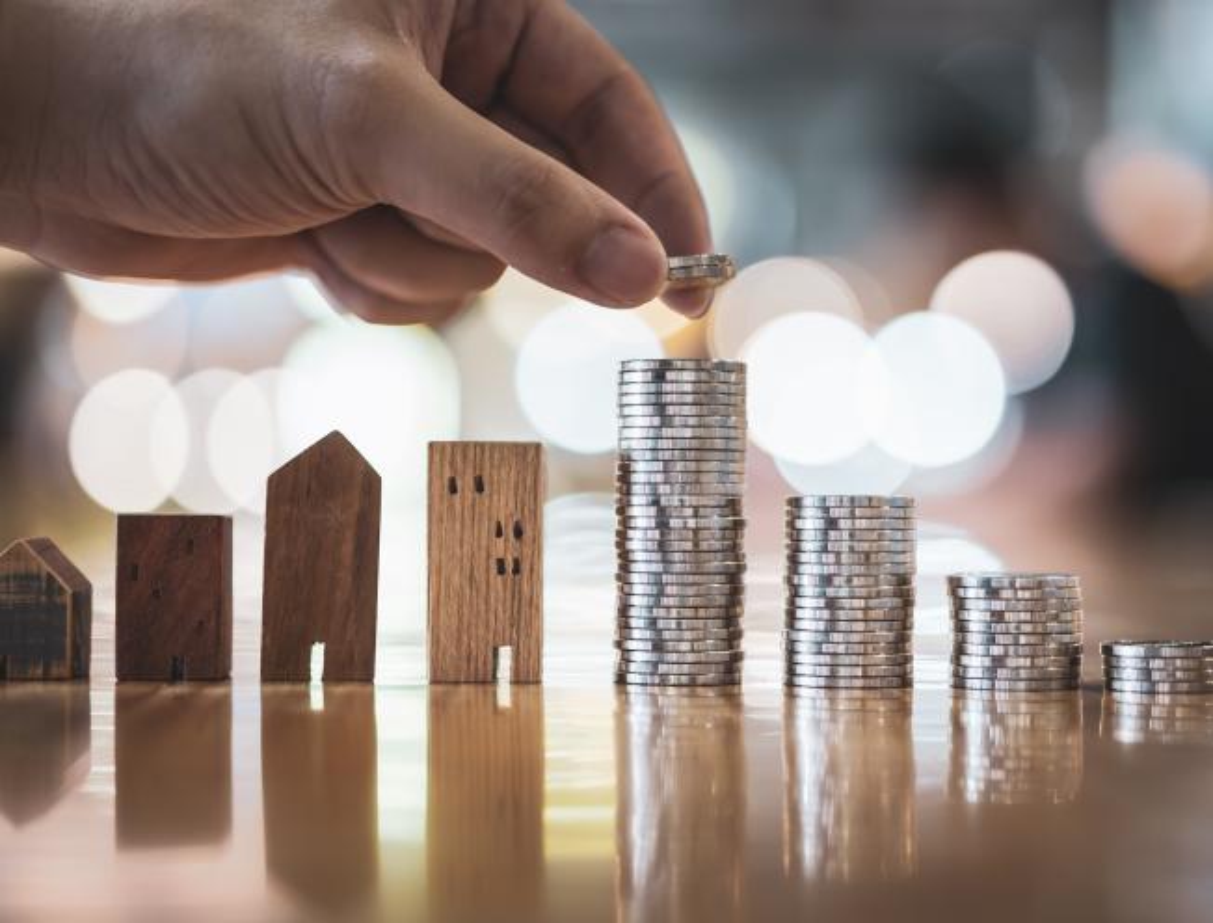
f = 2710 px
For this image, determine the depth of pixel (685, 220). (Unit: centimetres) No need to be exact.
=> About 62 cm.
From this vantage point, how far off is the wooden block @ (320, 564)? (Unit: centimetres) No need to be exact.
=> That's 51 cm.
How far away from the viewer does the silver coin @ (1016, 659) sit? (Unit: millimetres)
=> Estimated at 503 mm.
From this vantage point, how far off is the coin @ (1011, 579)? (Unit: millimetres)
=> 502 mm, roughly.
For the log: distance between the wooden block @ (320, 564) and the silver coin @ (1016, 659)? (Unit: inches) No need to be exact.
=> I get 5 in.
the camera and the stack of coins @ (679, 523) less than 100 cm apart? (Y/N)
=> Y.
